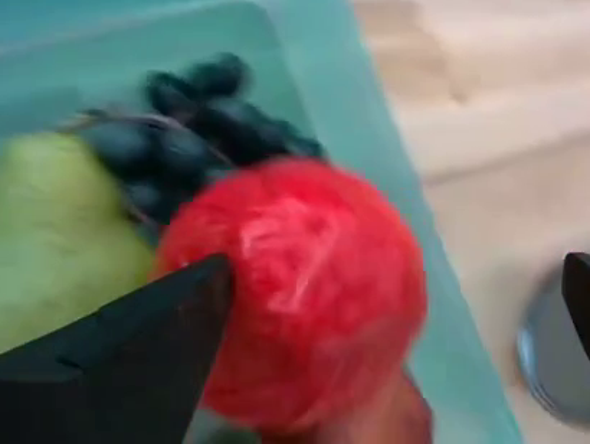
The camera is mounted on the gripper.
Input: If a tool must reach the red apple at <289, 291> from the side not facing the green pear at <17, 264>, is that right or left, from the camera's view?
Output: right
Input: Could a small rightward step, from the camera's view, help line the gripper up with the green pear at <17, 264>?
Output: no
